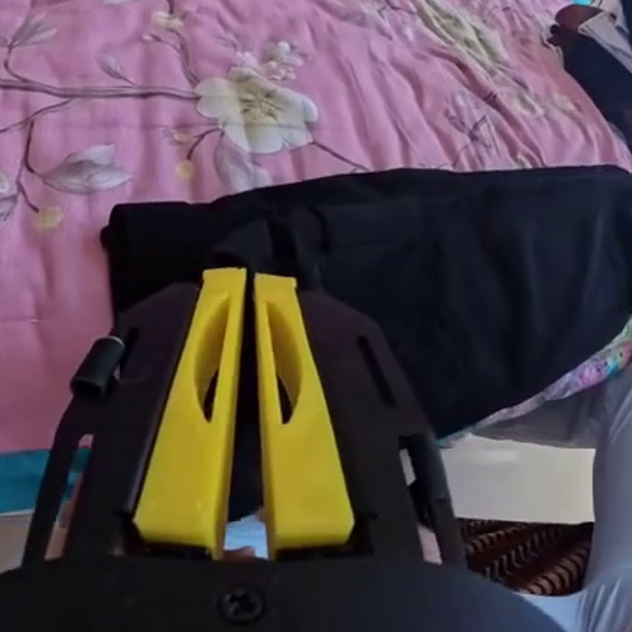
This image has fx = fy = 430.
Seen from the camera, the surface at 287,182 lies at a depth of 310 mm.
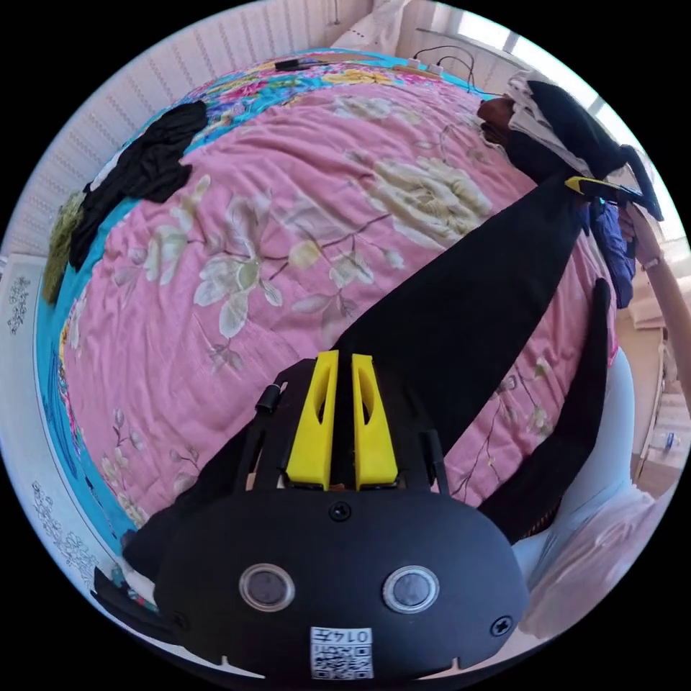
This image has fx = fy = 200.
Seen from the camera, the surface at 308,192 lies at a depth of 198 mm.
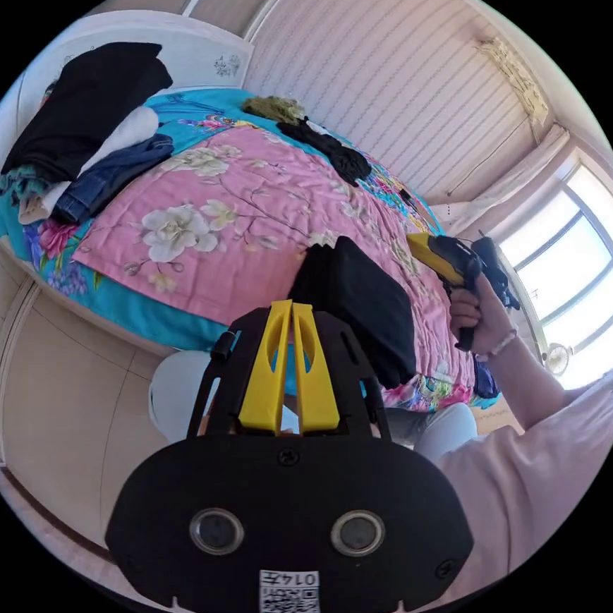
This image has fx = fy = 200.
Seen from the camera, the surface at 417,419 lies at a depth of 570 mm.
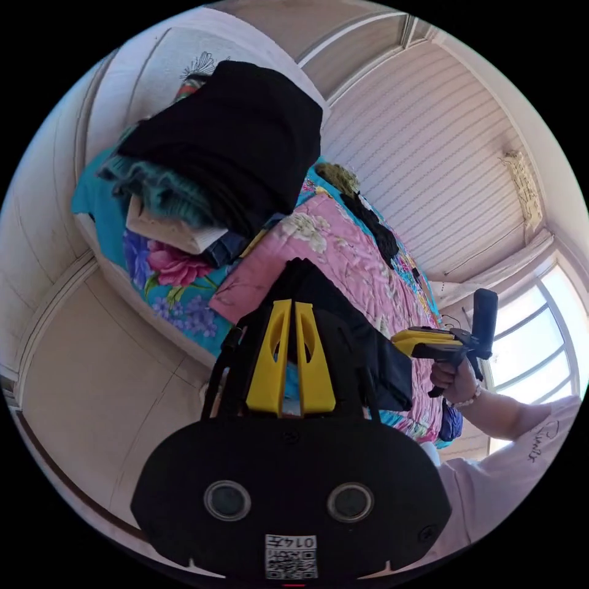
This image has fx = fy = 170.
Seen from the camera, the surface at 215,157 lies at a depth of 126 mm.
